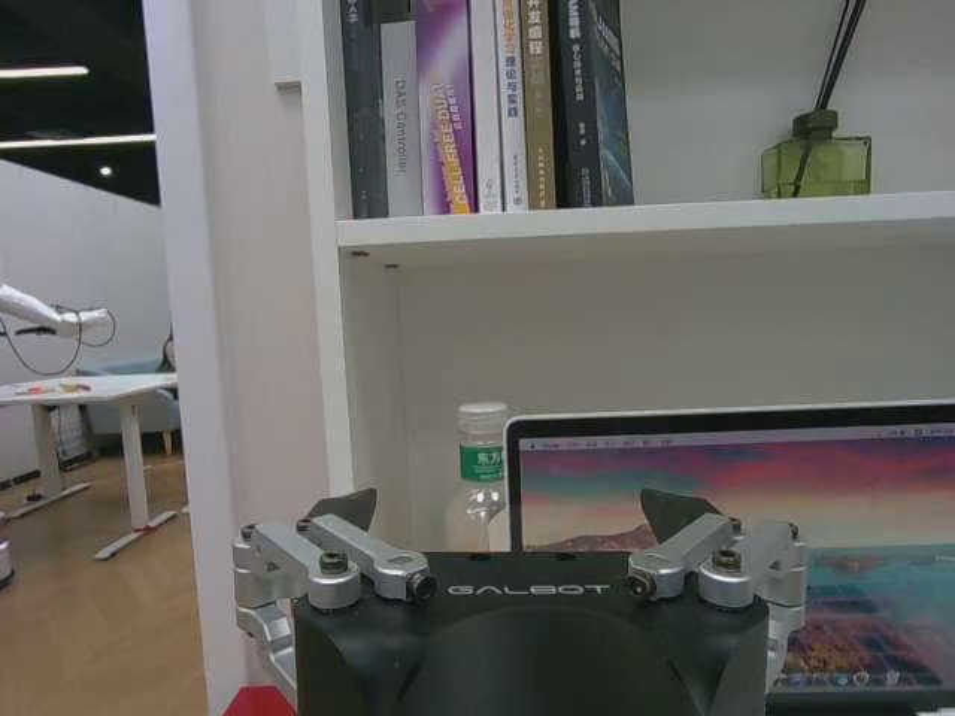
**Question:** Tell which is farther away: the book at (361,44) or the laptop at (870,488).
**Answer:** The book, by depth.

